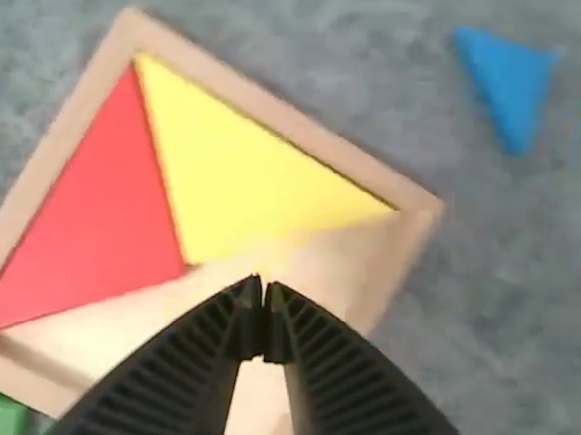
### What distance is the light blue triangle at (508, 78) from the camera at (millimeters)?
174 millimeters.

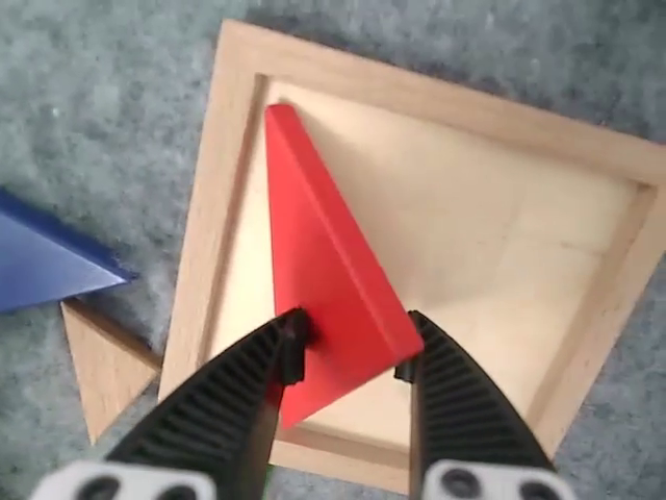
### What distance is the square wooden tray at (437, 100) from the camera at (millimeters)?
113 millimeters.

